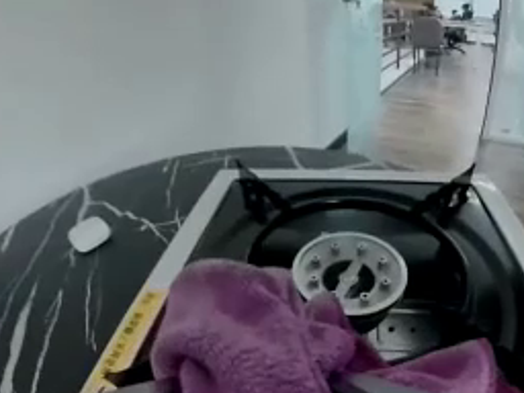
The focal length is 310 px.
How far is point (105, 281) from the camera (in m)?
0.312
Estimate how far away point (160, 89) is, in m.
0.846
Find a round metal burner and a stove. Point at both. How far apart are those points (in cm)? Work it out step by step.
Round metal burner: pixel (348, 265), depth ≈ 19.0 cm
Stove: pixel (430, 260), depth ≈ 17.5 cm
Difference across the image ≈ 4.9 cm
Depth difference = 19.0 − 17.5 = 1.5 cm
Total distance = √(difference across the image² + depth difference²) = √(4.9² + 1.5²) = 5.1 cm
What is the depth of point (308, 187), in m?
0.258
